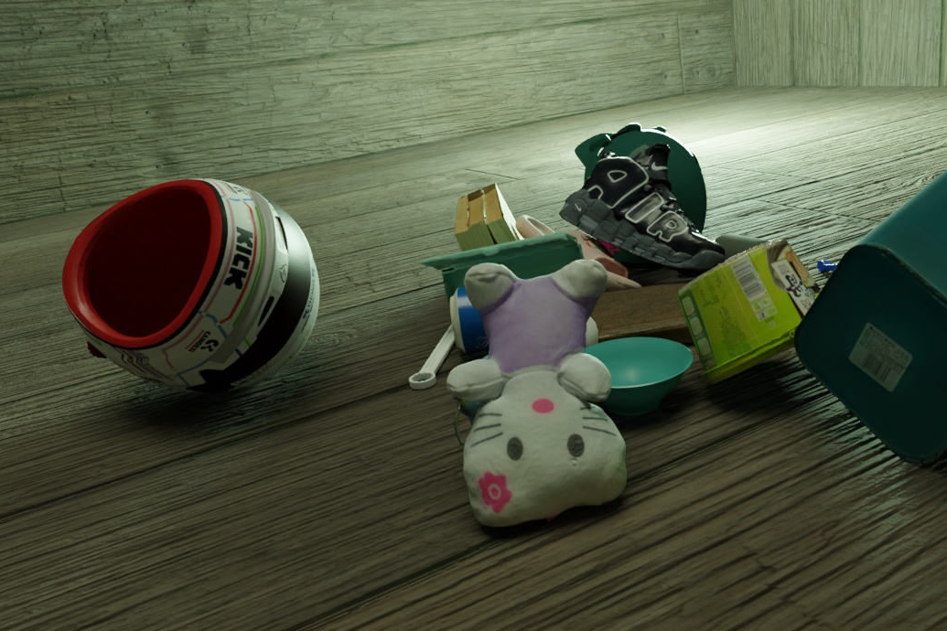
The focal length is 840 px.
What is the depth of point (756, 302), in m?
0.761
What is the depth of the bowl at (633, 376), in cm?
81.4
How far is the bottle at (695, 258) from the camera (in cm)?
121.9
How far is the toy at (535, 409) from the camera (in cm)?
67.2
